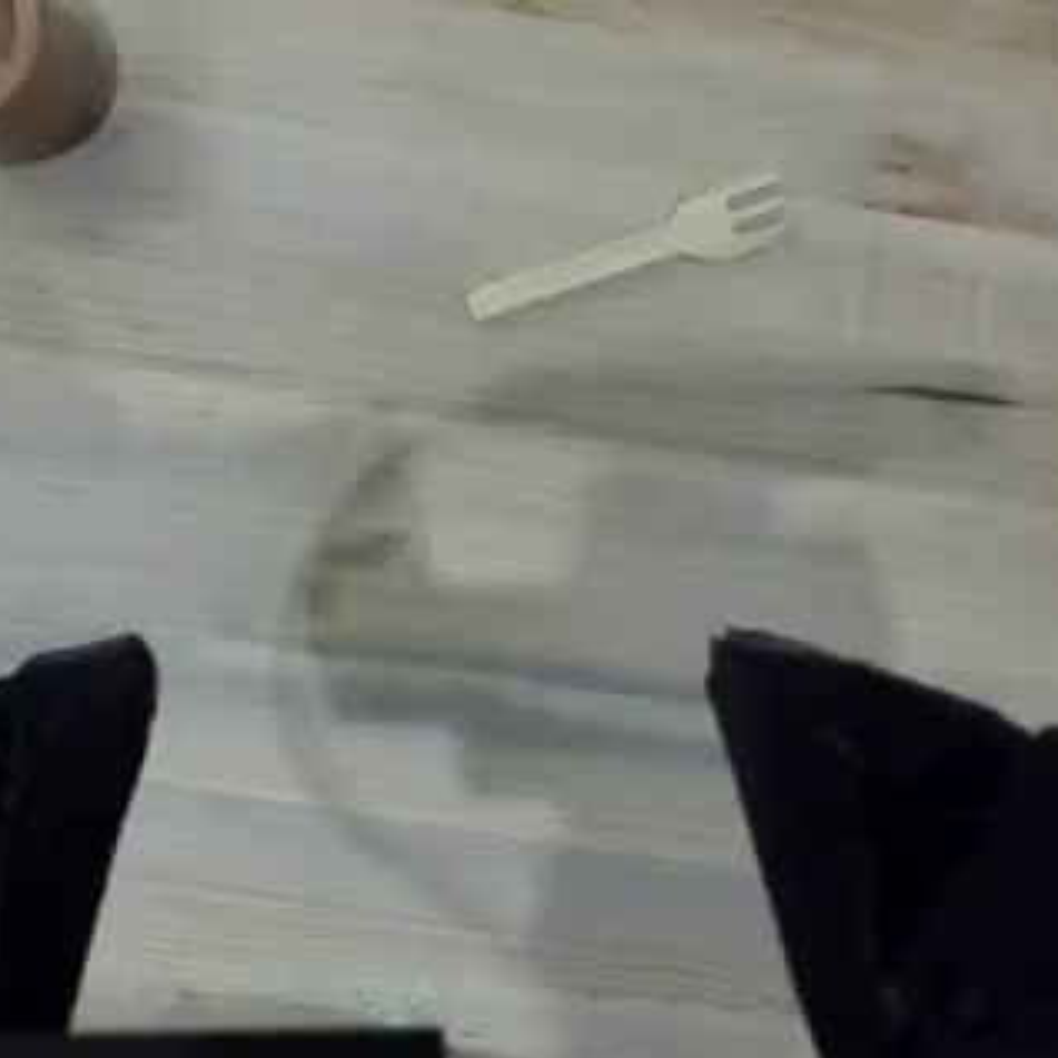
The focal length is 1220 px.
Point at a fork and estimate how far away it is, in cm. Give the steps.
Location: (719, 228)
Edge pixels: (470, 292), (783, 207)
Size in pixels = sqrt((783 - 470)^2 + (292 - 207)^2) = 324 px
True size ≈ 10.9 cm
Distance from the camera = focal length * true size / size in pixels = 1220 * 10.9 / 324 = 41.0 cm
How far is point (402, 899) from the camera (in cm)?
44.4
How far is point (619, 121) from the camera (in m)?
0.412
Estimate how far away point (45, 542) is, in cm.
43.1
